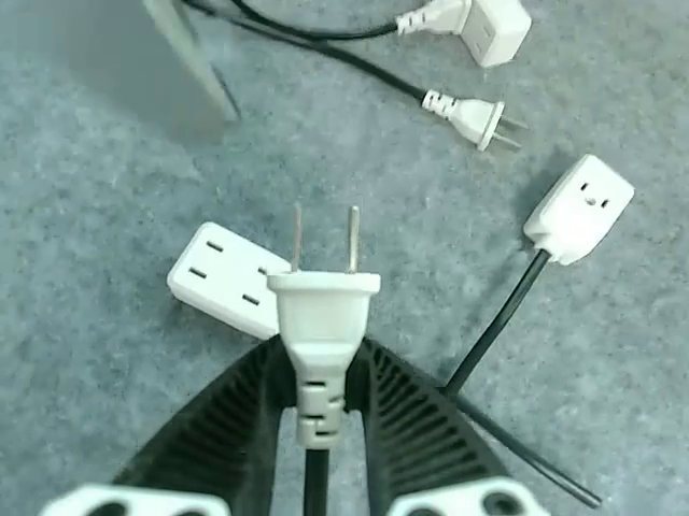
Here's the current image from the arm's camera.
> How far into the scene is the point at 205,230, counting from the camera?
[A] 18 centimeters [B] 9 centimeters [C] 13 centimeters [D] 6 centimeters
[A]
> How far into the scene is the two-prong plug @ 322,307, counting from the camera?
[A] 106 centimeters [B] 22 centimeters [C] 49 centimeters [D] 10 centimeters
[D]
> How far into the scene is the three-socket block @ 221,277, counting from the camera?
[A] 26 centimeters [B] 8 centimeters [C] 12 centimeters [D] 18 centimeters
[D]
